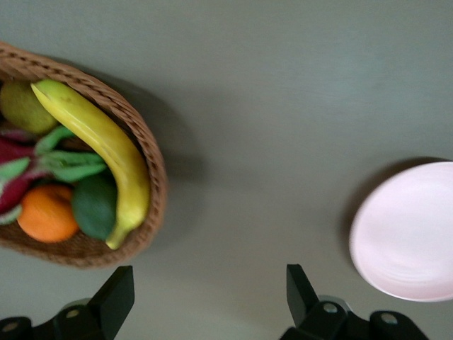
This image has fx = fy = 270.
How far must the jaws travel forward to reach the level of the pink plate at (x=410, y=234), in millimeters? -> About 189 millimeters along the axis.
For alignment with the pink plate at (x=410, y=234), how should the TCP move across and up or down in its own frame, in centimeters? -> Go 25.5 centimeters to the right and 4.6 centimeters down.
